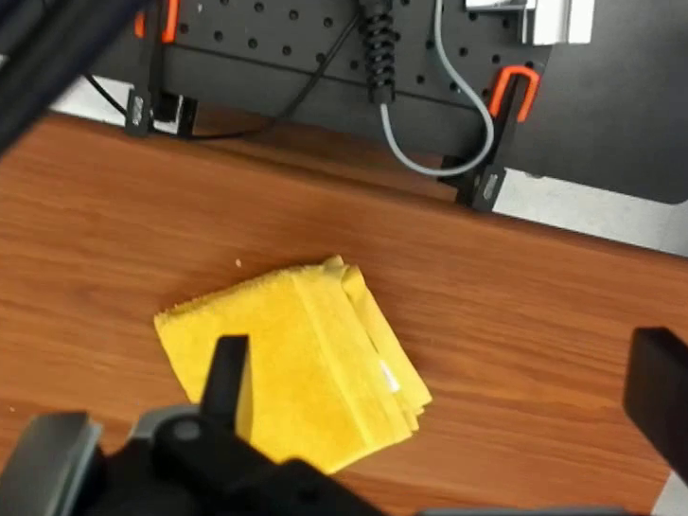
What distance separates the towel at (302, 362) from the camera?
Options: 159.1 cm | 52.5 cm | 91.4 cm
Answer: 52.5 cm
Would the table at (520, 315) be more than 40 cm from the camera in this shot?
Options: No | Yes
Answer: Yes
distance from the table at (520, 315) to the towel at (302, 362)?
Options: 17.7 cm | 4.8 cm | 9.2 cm
Answer: 17.7 cm
Distance of the point at (562, 458) from the lens?
Options: 272.6 cm | 28.5 cm | 60.5 cm | 128.4 cm
Answer: 60.5 cm
